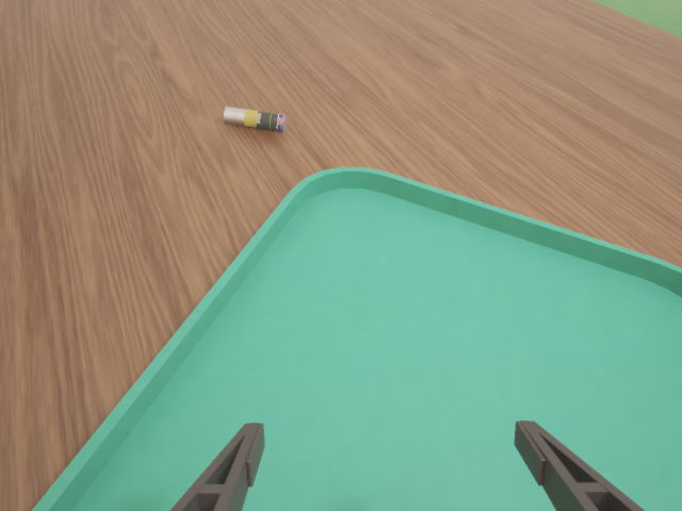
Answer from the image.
Measured in the wrist cam image, the battery's vertical distance from the end effector's aim line is 111 mm up.
The move that takes the tool tip to the point at <35, 141>, in its own frame, is 247 mm left, 92 mm up and 219 mm forward.
Right now, the tray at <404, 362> is 103 mm from the gripper tips.
With respect to the fingers, the battery is located on the left.
The along-axis distance from the fingertips to the battery works out to 257 mm.
In the photo, the point at <119, 355> is found to the left of the gripper.
In the photo, the point at <81, 383> is found to the left of the gripper.
